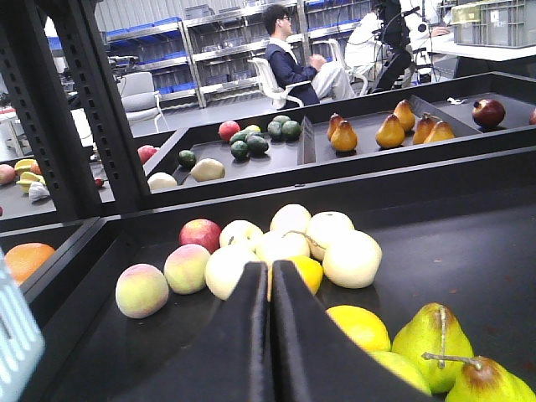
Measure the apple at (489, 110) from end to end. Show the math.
True size ≈ 7.5 cm
Edge pixels: (489, 99), (489, 127)
Size in the image = 127 − 99 = 28 px
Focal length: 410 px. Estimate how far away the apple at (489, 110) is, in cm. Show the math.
Depth = focal length × true size / size in the image = 410 × 7.5 / 28 = 109.8 cm
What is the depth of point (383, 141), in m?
1.133
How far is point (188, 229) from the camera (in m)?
0.734
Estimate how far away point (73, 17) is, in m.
0.741
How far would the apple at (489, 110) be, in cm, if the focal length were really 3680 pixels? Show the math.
Depth = focal length × true size / size in the image = 3680 × 7.5 / 28 = 985.7 cm
